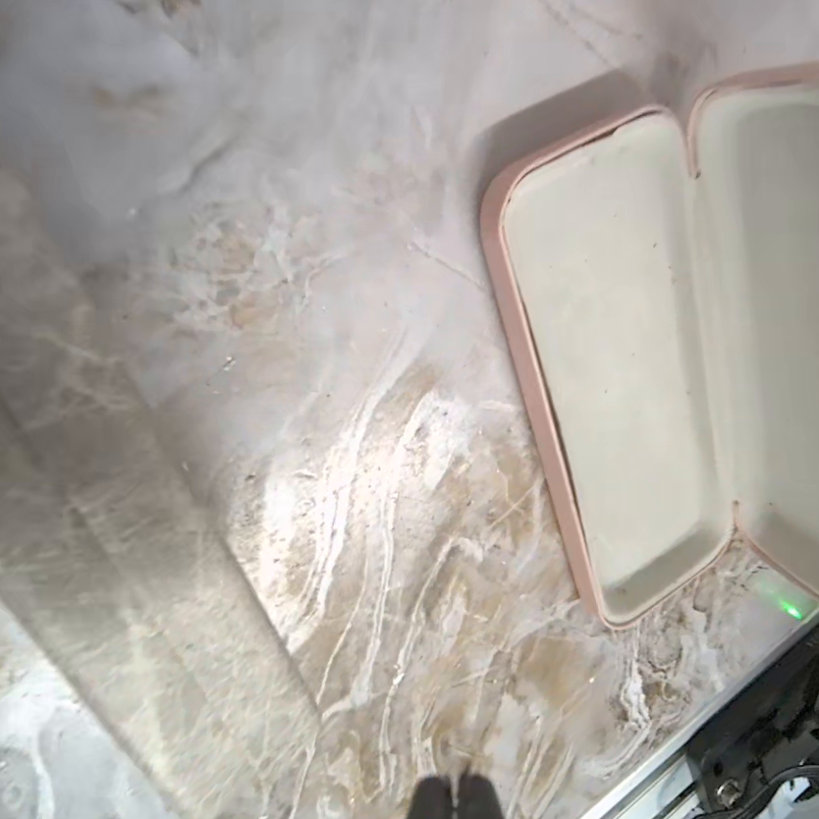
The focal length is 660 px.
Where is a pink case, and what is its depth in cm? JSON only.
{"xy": [782, 233], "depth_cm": 18.5}
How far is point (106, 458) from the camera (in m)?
0.108
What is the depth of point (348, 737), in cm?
23.1
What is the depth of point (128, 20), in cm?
14.3
